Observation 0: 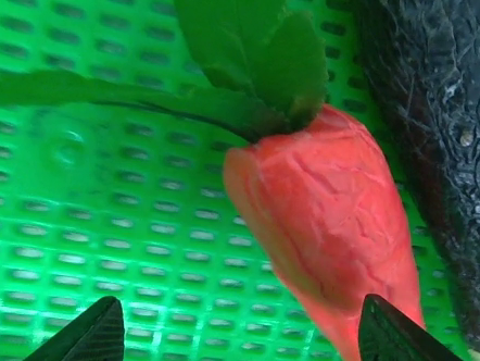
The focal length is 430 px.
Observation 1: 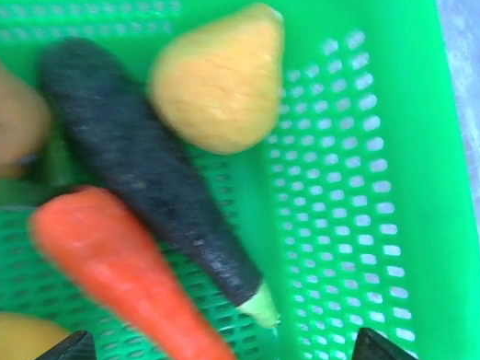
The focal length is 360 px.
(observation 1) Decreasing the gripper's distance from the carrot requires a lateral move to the left.
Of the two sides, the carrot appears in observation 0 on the right.
